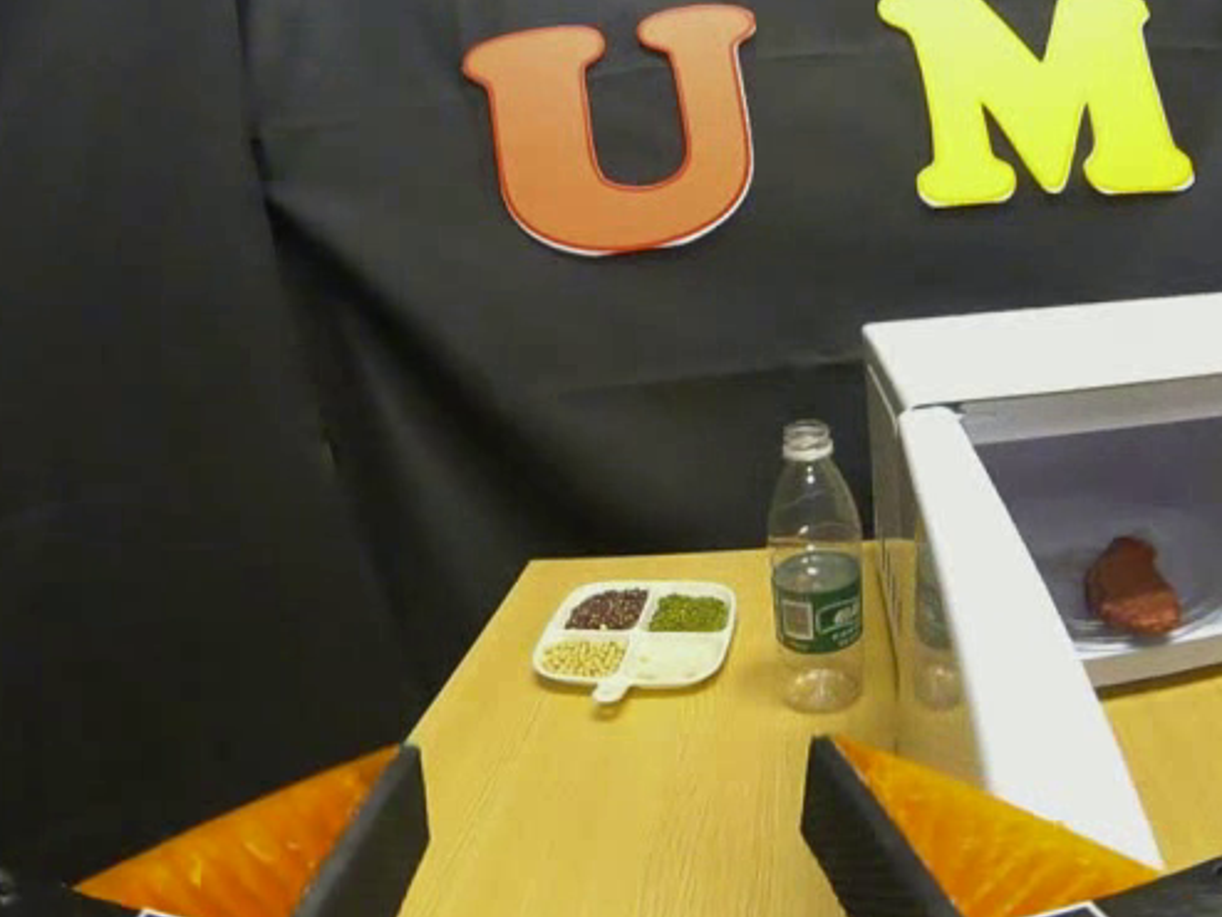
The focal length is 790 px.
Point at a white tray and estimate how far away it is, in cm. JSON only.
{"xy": [665, 660], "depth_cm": 56.0}
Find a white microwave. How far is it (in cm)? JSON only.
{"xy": [1017, 469], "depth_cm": 57.0}
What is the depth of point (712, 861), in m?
0.362
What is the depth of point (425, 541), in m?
0.852
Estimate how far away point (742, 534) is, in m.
0.831
